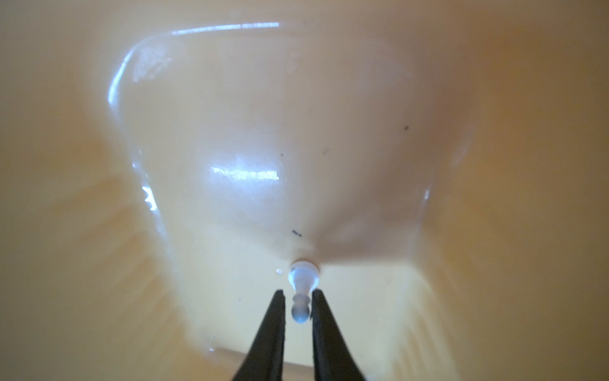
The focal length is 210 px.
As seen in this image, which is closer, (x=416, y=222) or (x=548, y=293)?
(x=548, y=293)

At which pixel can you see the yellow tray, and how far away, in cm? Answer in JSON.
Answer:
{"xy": [263, 132], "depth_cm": 8.2}

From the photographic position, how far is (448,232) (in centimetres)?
8.2

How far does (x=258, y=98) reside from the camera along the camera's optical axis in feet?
0.25

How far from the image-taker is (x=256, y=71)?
0.07 metres

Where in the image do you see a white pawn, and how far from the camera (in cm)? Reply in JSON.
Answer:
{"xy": [303, 286], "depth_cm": 10.3}

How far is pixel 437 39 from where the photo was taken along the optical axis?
0.06 m

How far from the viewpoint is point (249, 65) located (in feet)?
0.24

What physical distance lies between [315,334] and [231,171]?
0.07 metres

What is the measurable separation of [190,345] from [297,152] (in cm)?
15.8

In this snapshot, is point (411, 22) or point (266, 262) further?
point (266, 262)

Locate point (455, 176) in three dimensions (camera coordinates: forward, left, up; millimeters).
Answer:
(77, -57, 1)

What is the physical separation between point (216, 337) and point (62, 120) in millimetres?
155

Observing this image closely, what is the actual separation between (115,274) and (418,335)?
14.9cm

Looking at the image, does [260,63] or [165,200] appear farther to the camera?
[165,200]

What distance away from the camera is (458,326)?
81mm

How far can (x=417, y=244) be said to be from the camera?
9.5 cm

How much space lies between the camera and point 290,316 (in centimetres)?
13.3

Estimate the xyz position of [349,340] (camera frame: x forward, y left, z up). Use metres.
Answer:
(0.137, -0.034, -0.096)
